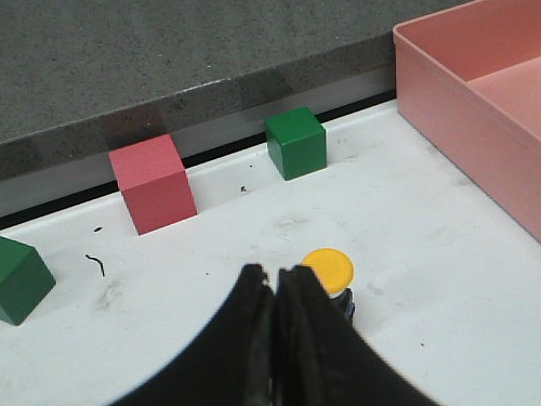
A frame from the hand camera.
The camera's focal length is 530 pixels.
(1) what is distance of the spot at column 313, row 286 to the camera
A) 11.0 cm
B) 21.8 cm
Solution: A
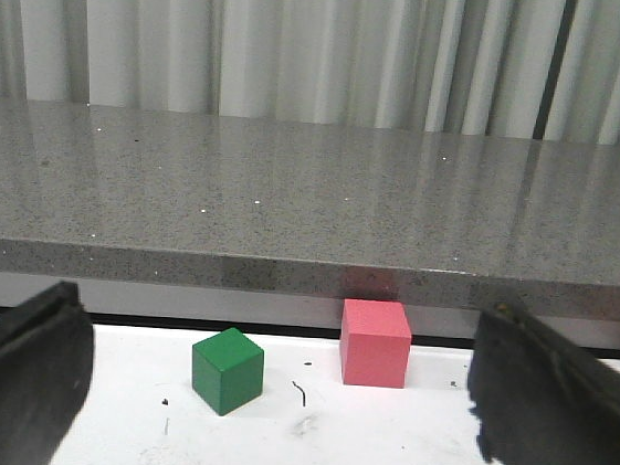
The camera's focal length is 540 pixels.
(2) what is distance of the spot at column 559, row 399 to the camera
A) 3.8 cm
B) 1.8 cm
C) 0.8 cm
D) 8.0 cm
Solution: D
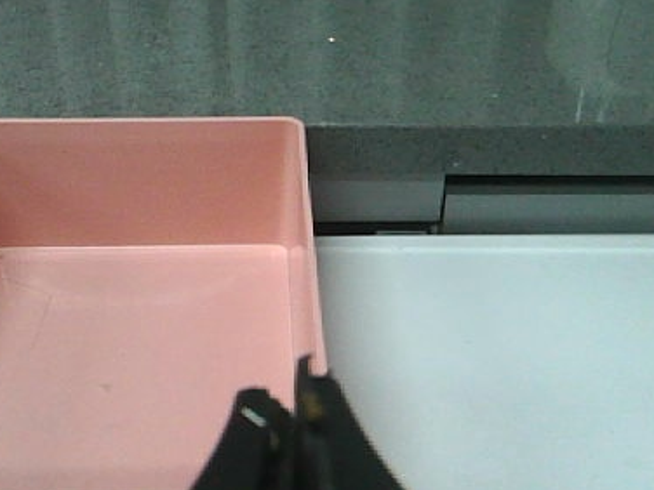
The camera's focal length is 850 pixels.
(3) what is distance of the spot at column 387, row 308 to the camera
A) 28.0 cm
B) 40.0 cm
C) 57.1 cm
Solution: C
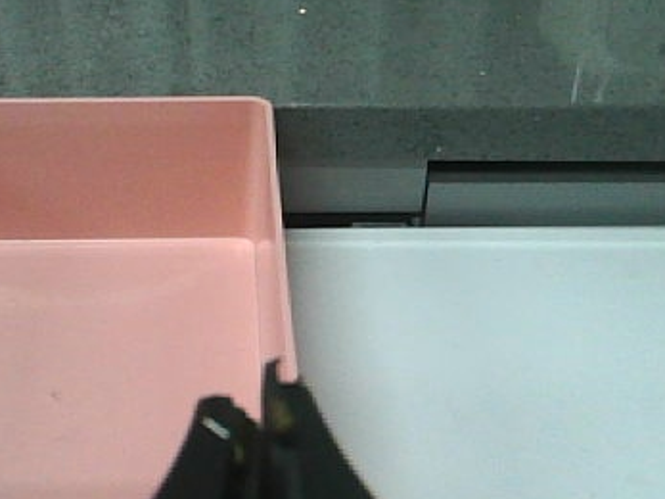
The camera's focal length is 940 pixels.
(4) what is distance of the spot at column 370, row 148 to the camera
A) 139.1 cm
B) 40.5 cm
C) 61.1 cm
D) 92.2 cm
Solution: C
